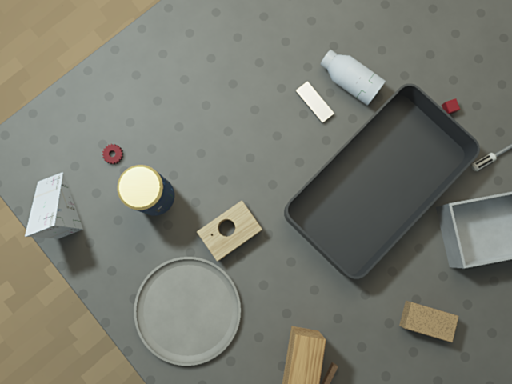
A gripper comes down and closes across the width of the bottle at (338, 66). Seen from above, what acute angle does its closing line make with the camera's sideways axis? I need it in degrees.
53

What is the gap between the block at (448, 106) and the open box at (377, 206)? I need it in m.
0.019

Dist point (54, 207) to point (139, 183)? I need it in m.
0.144

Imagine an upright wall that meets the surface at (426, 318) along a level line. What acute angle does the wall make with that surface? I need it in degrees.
90

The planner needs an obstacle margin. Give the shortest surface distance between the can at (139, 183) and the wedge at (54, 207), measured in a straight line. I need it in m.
0.098

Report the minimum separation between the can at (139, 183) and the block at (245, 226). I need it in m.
0.062

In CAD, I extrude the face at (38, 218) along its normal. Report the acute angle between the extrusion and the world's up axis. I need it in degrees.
51

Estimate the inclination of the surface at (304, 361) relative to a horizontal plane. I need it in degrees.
0

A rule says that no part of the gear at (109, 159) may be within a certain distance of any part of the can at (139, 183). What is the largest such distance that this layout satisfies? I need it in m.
0.050

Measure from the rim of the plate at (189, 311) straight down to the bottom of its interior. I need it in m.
0.009

